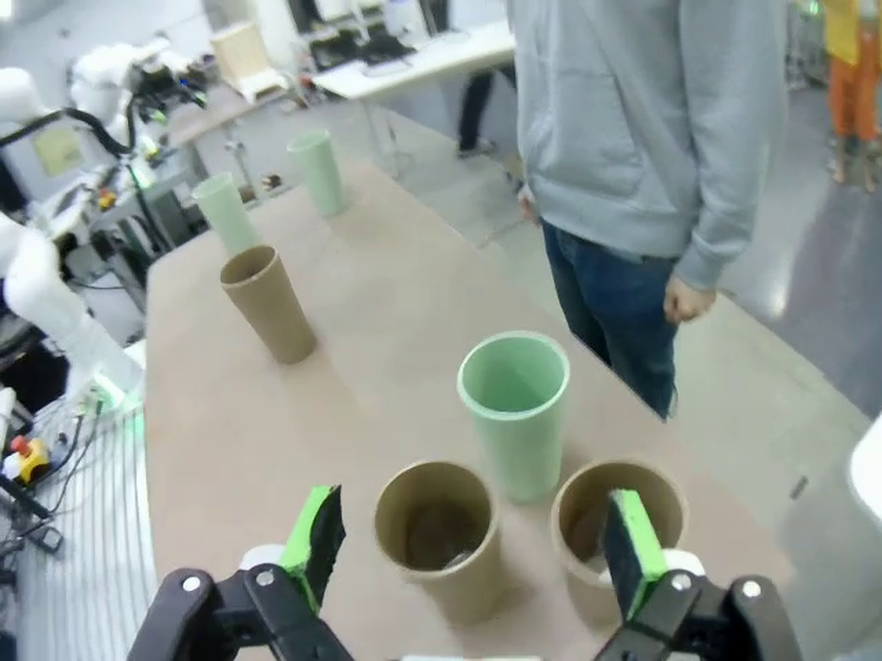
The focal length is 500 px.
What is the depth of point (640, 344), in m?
0.858
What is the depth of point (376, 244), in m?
0.876
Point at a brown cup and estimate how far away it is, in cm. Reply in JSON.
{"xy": [255, 282], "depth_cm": 58.4}
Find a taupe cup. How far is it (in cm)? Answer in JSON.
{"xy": [580, 506], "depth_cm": 33.8}
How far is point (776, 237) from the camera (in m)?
1.968
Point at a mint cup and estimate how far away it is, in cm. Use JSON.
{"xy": [513, 379], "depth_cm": 44.4}
